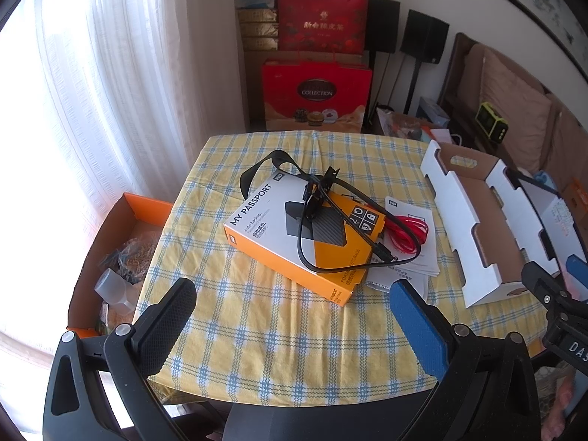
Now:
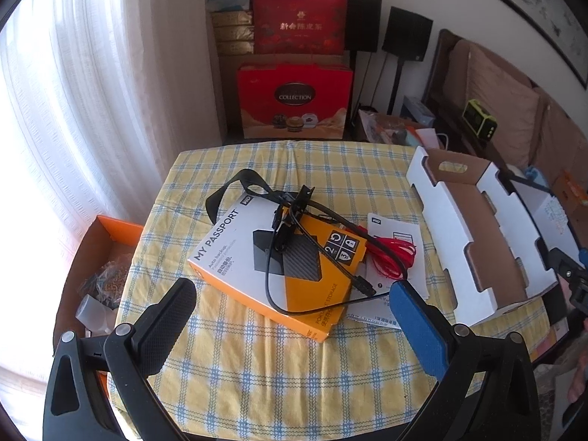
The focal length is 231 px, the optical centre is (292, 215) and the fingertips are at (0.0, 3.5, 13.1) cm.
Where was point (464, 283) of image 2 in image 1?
[471, 261]
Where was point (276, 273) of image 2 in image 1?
[306, 237]
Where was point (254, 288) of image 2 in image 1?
[287, 249]
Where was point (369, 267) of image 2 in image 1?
[386, 241]
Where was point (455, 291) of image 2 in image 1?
[463, 270]
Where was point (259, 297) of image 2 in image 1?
[291, 257]
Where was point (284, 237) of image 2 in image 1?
[313, 208]
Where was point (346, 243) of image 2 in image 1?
[367, 216]
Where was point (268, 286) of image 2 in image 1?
[300, 247]
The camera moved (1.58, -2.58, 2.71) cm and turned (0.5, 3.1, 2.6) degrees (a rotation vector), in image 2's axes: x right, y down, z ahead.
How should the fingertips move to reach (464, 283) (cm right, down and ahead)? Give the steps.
Match in image 1: (471, 261)
Lens distortion: too large to triangulate
Estimated depth ≈ 18.3 cm
Right of the camera ≈ 18.0 cm
Down from the camera ≈ 7.1 cm
From the fingertips = (right, down, depth) − fingertips = (18.0, 7.1, 18.3) − (0.0, 3.5, 13.1) = (18.0, 3.6, 5.2) cm
Between the fingers? no
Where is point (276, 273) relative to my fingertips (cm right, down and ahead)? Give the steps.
Match in image 1: (306, 237)
Lens distortion: small
Without the rotation = (306, 237) rotated by (-0.5, -3.1, -2.6) degrees = (295, 239)
Disparity in y = 239 − 273 = -34 px
Pixels from centre = 239 − 215 = 24 px
Depth = (focal length × move down − pixels from centre × move ahead) / disparity = (231 × (-2.58) − 24 × 2.71) / (-34) = (-595.98 − 65.04) / (-34) = -661.02 / (-34) = 19.4 cm
Right of the camera = (x − centre x) × depth / focal length = (276 − 292) × 19.4 / 231 = -1.3 cm
Down from the camera = (y − centre y) × depth / focal length = (273 − 215) × 19.4 / 231 = 4.9 cm
From the fingertips = (right, down, depth) − fingertips = (-1.3, 4.9, 19.4) − (0.0, 3.5, 13.1) = (-1.3, 1.4, 6.3) cm
Between the fingers? no
